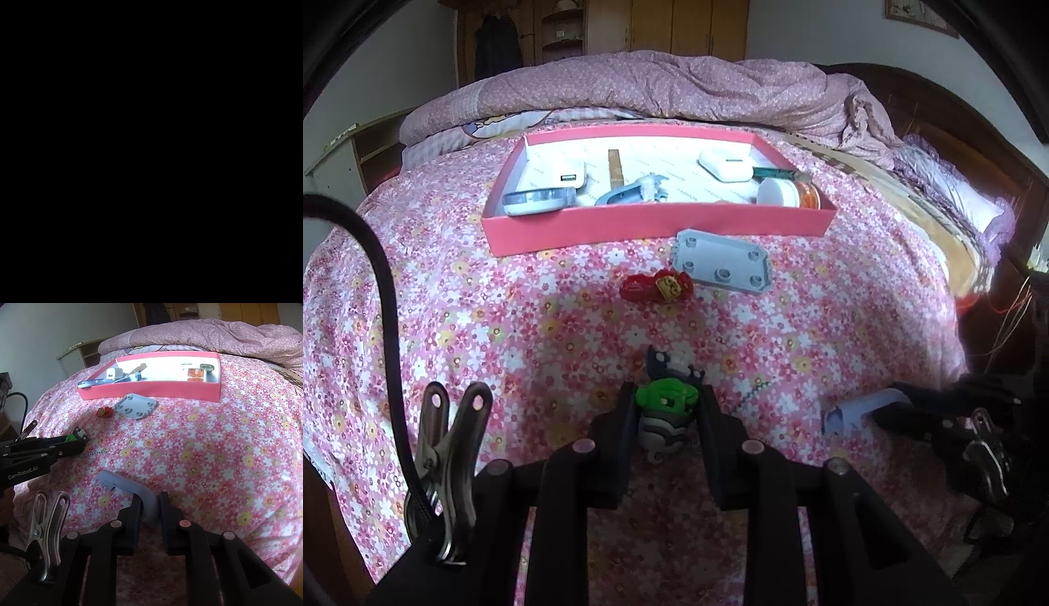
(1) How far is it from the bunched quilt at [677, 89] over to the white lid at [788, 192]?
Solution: Approximately 66.8 centimetres
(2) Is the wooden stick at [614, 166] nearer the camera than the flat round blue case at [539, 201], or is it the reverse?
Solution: The flat round blue case
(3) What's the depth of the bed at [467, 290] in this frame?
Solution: Approximately 15.6 centimetres
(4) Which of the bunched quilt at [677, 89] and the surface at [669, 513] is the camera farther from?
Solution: The bunched quilt at [677, 89]
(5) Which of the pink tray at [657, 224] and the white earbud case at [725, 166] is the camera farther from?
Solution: The white earbud case
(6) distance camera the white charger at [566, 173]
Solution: Approximately 19.5 centimetres
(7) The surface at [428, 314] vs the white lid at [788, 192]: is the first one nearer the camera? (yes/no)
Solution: Yes
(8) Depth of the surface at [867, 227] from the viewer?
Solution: Approximately 25.6 centimetres
